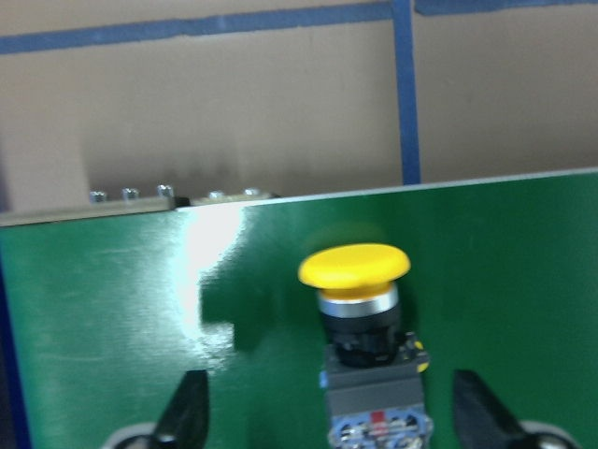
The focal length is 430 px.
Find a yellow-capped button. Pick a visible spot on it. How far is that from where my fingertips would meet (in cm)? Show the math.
Where the fingertips would meet: pixel (335, 381), depth ≈ 16.0 cm
Yellow-capped button: pixel (362, 266), depth ≈ 16.6 cm
Ahead = object depth − fingertip depth = 16.6 − 16.0 = 0.6 cm
Right of the fingertips ≈ 1.1 cm
Down from the fingertips ≈ -4.2 cm
Total distance = √(ahead² + right² + down²) = √(0.6² + 1.1² + (-4.2)²) = 4.4 cm
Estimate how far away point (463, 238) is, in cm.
17.6
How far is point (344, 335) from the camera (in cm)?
16.7
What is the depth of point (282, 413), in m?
0.183
